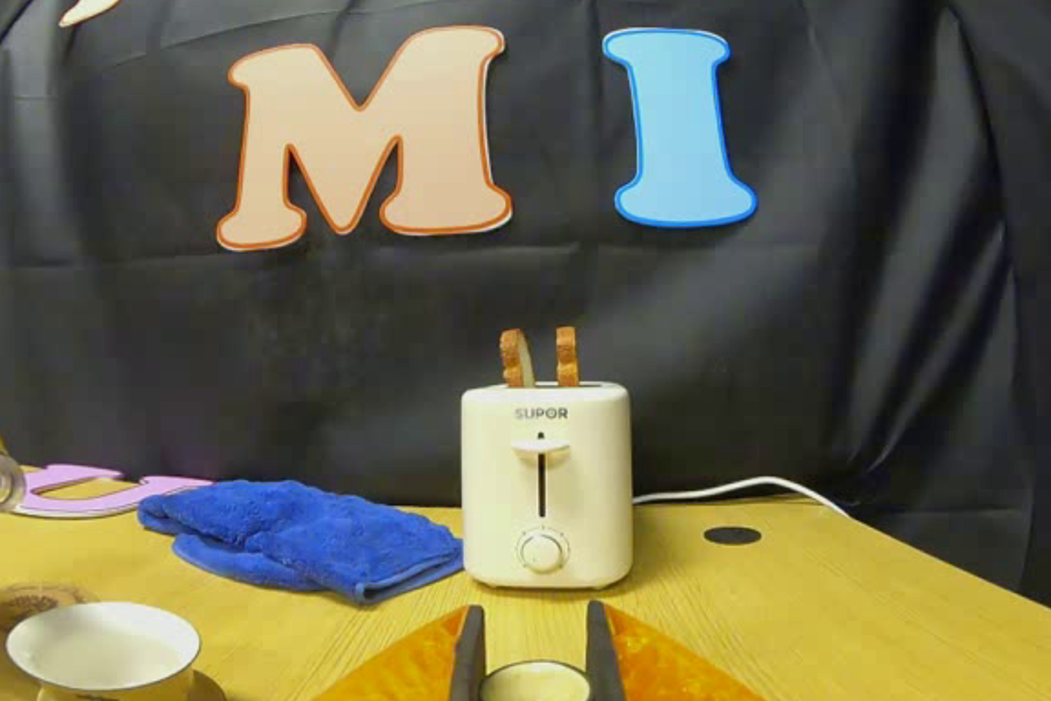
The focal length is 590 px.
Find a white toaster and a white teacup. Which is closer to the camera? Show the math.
White toaster: pixel (544, 437), depth ~ 42.2 cm
White teacup: pixel (106, 656), depth ~ 17.4 cm
Compare the depths: 17.4 < 42.2
Closer: white teacup
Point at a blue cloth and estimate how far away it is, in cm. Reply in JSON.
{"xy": [269, 532], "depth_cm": 48.3}
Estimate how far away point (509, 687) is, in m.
0.118
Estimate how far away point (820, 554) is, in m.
0.467
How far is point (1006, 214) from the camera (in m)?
0.544
